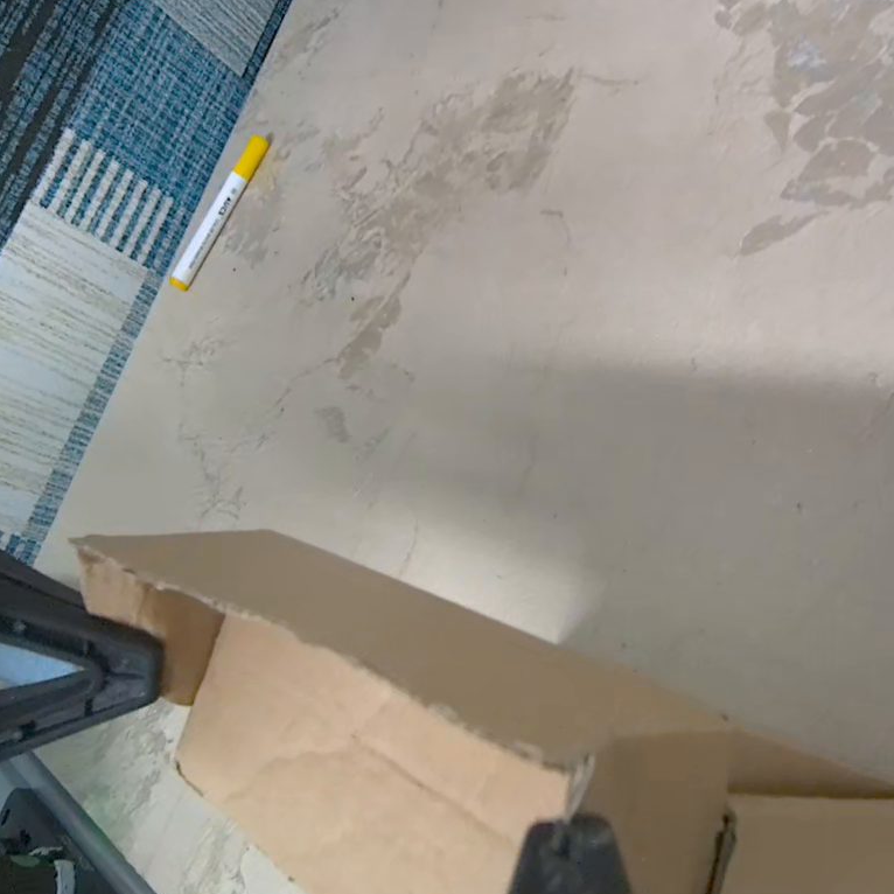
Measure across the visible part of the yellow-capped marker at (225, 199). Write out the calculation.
True span: about 14.0 cm
Opposite edges: (175, 286), (262, 137)
Apparent span = sqrt((262 - 175)^2 + (286 - 137)^2) = 173 px
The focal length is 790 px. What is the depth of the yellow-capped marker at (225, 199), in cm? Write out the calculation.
Distance = focal length * true span / apparent span = 790 * 14.0 / 173 = 63.9 cm
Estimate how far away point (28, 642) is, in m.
0.19
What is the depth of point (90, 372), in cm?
73.7
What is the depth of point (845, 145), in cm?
34.4
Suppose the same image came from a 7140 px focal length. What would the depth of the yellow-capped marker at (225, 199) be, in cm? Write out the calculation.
Distance = focal length * true span / apparent span = 7140 * 14.0 / 173 = 577.8 cm
